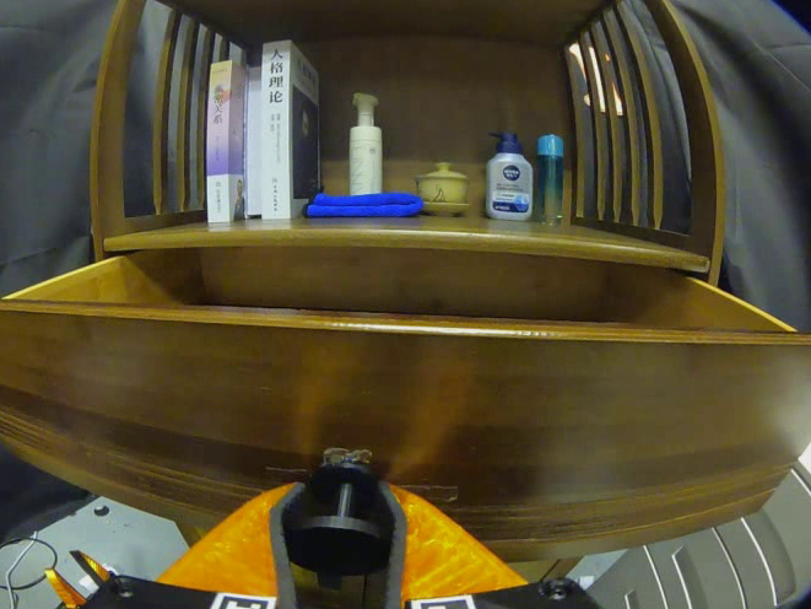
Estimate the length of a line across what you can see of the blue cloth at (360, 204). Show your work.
True size: about 13.2 cm
Opposite edges: (309, 204), (422, 204)
Size in pixels = 422 - 309 = 113 px
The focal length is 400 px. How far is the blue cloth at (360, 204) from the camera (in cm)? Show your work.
Depth = focal length * true size / size in pixels = 400 * 13.2 / 113 = 46.7 cm
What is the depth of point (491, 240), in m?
0.278
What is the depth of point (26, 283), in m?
0.694
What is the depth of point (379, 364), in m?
0.133
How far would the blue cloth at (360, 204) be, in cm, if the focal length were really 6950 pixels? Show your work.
Depth = focal length * true size / size in pixels = 6950 * 13.2 / 113 = 811.9 cm
